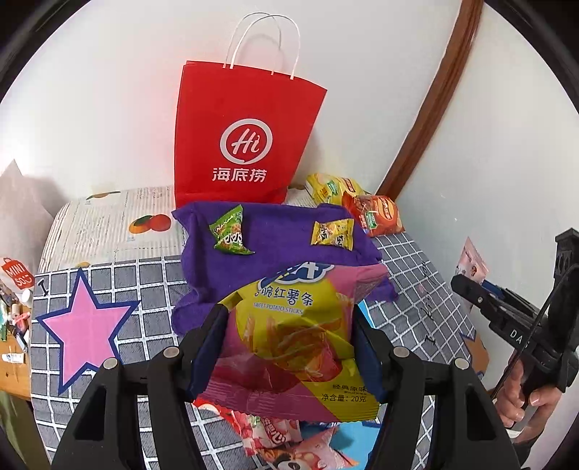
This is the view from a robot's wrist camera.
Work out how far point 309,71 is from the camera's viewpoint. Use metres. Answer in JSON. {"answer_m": 0.351}
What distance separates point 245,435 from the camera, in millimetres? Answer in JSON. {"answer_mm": 173}
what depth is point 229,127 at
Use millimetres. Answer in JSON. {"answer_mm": 286}
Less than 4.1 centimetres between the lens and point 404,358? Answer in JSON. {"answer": false}
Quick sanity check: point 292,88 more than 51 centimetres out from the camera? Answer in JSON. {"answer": false}
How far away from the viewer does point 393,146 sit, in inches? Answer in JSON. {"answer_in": 24.5}
